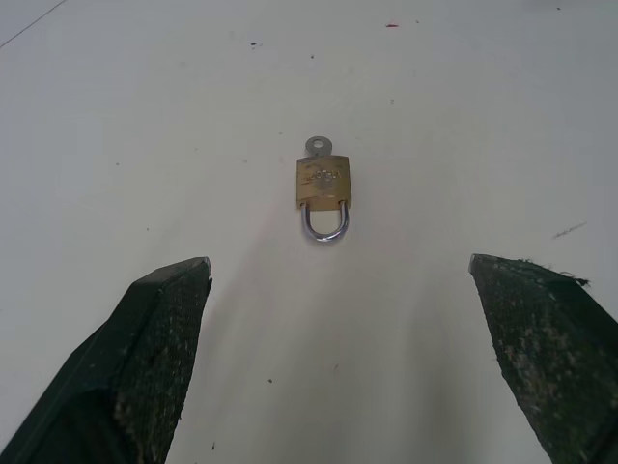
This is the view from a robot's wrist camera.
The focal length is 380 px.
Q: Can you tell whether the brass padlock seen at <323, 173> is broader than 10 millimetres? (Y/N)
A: Y
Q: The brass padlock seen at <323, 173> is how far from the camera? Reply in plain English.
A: In camera coordinates, the brass padlock seen at <323, 173> has a depth of 166 millimetres.
